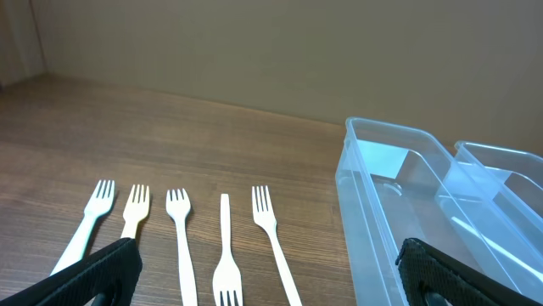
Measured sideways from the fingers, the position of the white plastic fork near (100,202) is 20 cm left.
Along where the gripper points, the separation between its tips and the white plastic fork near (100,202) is 19 cm.
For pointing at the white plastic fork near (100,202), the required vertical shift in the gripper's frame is down.
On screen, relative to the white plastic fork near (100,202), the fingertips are lower.
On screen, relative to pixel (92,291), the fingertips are higher.
